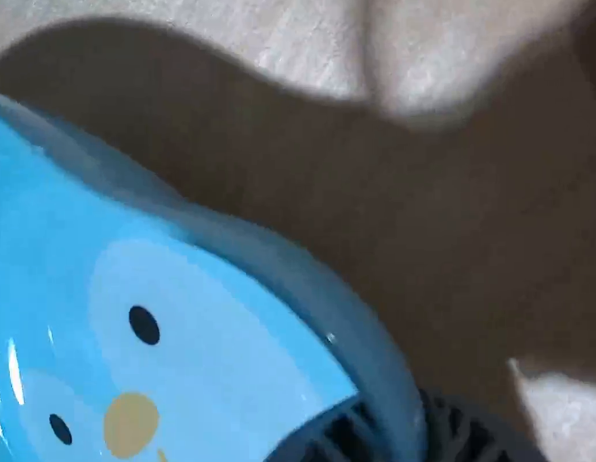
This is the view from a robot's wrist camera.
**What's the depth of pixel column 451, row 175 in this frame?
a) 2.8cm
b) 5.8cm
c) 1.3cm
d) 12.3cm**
d)

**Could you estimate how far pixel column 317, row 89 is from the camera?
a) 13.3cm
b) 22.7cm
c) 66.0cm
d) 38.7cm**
a)

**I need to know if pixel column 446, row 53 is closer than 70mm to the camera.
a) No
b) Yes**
a)

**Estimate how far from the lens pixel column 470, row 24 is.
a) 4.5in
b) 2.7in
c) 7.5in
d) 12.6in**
a)

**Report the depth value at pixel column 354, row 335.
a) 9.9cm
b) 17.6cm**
a)

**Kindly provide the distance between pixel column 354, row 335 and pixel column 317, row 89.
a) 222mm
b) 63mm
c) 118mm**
b)

